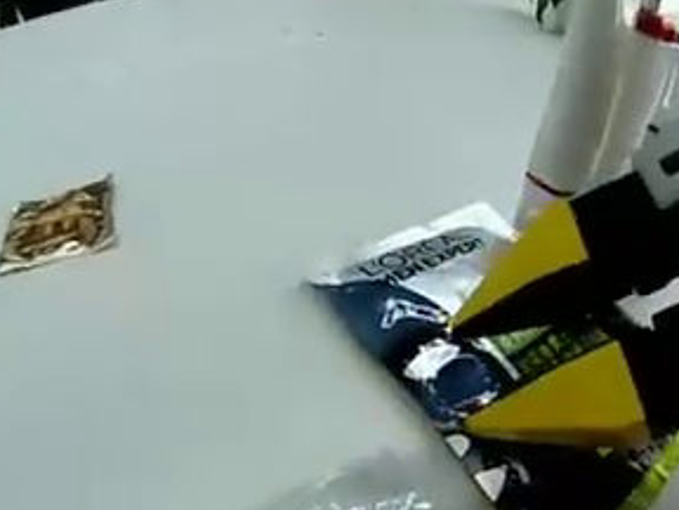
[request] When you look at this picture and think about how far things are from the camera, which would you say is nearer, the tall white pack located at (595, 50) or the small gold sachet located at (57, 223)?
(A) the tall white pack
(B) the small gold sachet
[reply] (A)
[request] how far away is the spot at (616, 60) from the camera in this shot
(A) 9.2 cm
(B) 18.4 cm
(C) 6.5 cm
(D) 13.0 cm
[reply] (B)
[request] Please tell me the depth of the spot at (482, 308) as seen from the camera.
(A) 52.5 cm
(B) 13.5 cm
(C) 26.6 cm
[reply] (B)
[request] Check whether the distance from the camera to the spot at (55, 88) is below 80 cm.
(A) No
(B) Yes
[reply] (B)
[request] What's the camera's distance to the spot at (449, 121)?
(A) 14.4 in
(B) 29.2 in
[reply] (A)
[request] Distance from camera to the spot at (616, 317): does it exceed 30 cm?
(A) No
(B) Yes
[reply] (A)
